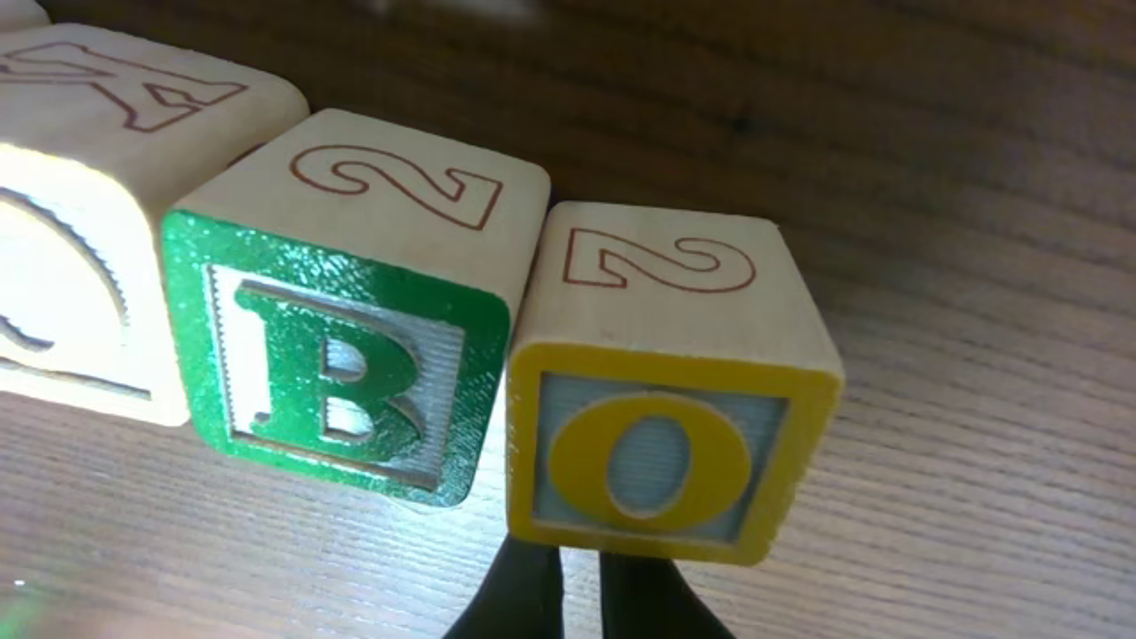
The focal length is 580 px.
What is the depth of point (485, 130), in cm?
7.0
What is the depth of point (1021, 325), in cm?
7.8
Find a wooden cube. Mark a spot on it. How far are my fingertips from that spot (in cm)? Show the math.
Where the fingertips would meet: pixel (561, 528), depth ≈ 9.5 cm
Wooden cube: pixel (677, 378), depth ≈ 5.0 cm
Ahead = object depth - fingertip depth = 5.0 - 9.5 = -4.5 cm
Right of the fingertips ≈ 1.0 cm
Down from the fingertips ≈ -2.9 cm
Distance = √(ahead² + right² + down²) = √((-4.5)² + 1.0² + (-2.9)²) = 5.4 cm
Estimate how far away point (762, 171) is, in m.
0.070
